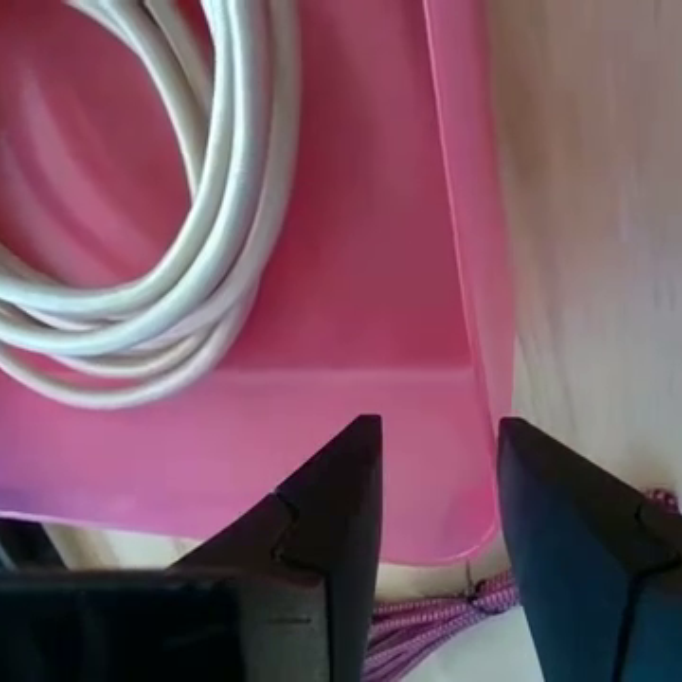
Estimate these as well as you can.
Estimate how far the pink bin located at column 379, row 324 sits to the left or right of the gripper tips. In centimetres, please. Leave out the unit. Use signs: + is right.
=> -1.5
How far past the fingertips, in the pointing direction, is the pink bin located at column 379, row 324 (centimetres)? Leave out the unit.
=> 8.0
